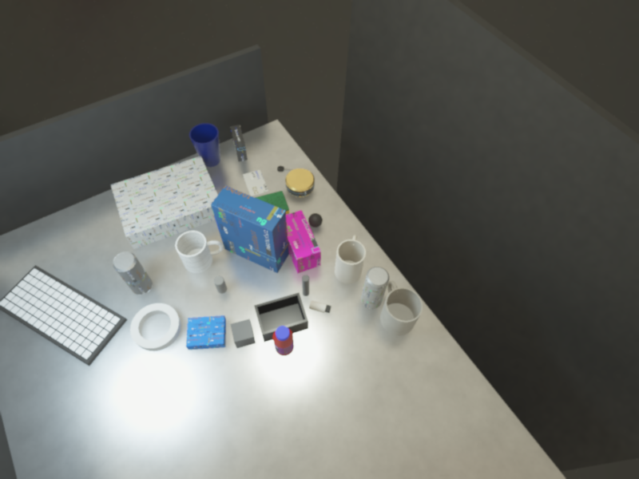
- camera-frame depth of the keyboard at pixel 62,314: 108.3 centimetres.
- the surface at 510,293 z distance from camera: 126.7 centimetres.
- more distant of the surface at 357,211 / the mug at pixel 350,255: The surface at 357,211.
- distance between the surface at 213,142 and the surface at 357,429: 83.9 centimetres.
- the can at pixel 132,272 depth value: 103.9 centimetres.
